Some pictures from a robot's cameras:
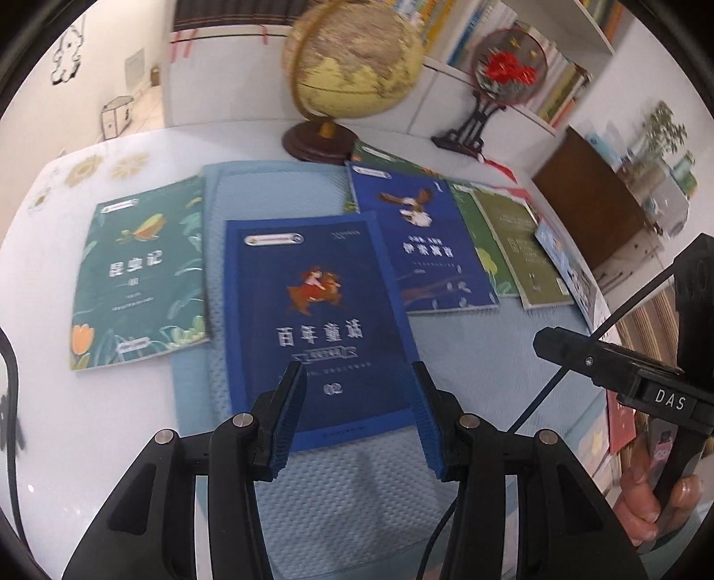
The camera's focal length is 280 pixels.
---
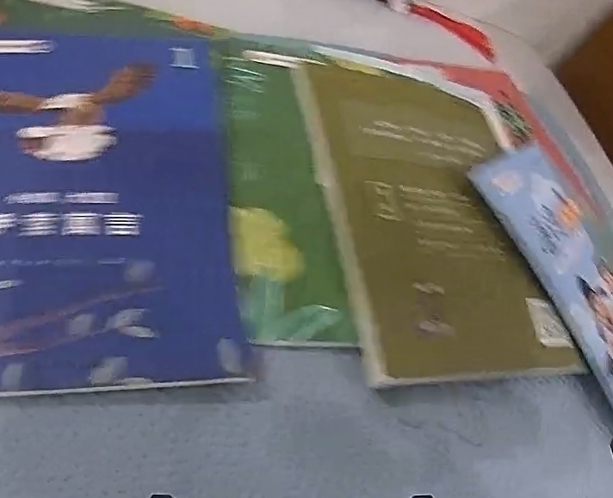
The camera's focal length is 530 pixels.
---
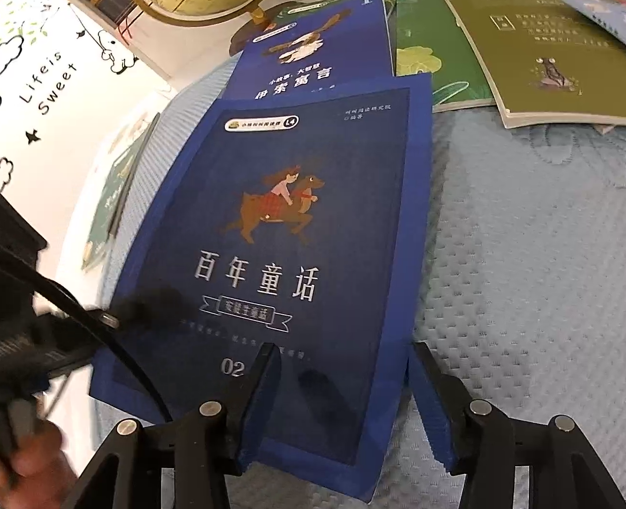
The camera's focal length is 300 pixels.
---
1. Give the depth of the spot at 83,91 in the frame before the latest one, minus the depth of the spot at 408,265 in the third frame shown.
14.5 centimetres
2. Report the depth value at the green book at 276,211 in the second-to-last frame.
27.6 centimetres
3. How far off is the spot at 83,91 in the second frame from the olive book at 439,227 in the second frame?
21.6 centimetres
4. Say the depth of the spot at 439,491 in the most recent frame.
8.4 centimetres
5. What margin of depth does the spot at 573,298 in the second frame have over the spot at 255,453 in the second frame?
11.3 centimetres
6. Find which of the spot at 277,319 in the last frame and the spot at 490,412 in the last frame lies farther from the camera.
the spot at 277,319 in the last frame
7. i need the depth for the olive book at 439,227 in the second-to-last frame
30.6 centimetres
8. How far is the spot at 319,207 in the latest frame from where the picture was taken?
15.1 centimetres
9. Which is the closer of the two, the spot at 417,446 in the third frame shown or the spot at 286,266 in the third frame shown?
the spot at 417,446 in the third frame shown
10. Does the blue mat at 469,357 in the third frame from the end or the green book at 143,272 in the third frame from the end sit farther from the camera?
the blue mat
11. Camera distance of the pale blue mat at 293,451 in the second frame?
21.5 centimetres
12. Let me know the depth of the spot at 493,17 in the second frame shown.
61.9 centimetres
